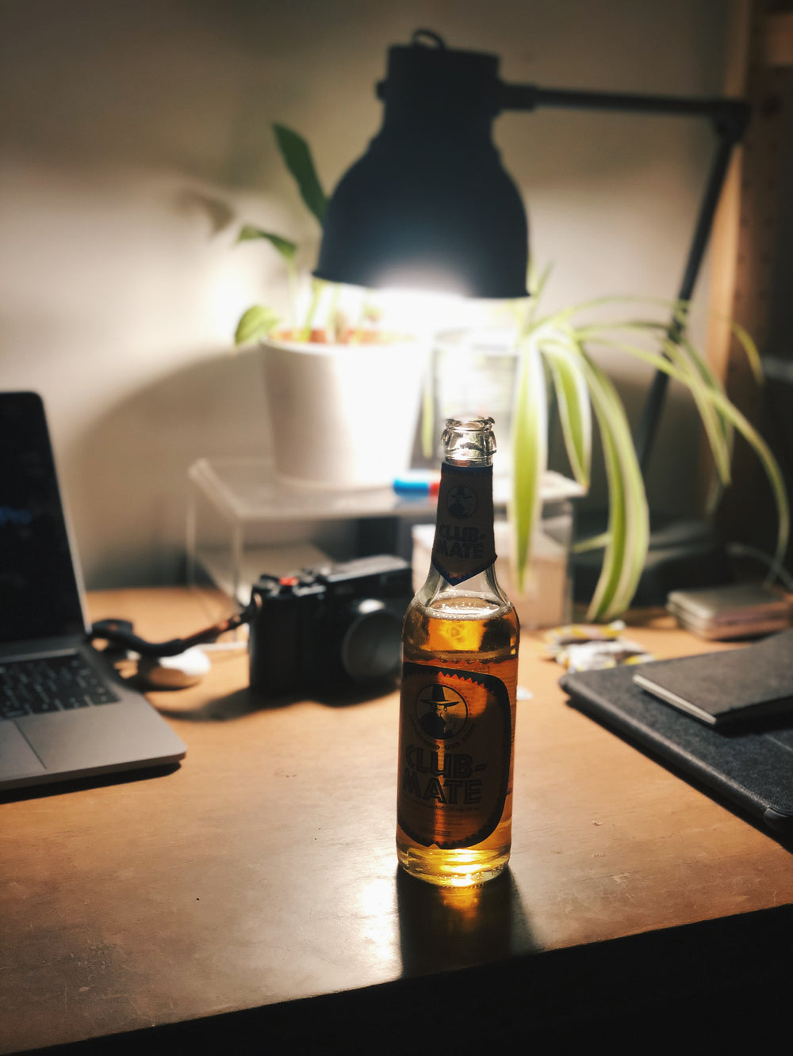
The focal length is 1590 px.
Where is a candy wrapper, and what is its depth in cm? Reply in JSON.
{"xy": [592, 646], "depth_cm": 114.3}
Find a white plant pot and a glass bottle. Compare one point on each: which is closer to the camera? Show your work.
White plant pot: pixel (342, 409), depth ~ 116.5 cm
Glass bottle: pixel (460, 684), depth ~ 82.9 cm
Comparison: 82.9 < 116.5
Closer to the camera: glass bottle
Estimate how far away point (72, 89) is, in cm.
118.4
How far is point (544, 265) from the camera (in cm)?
135.0
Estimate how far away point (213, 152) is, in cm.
123.3
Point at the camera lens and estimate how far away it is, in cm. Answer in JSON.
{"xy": [371, 642], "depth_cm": 106.8}
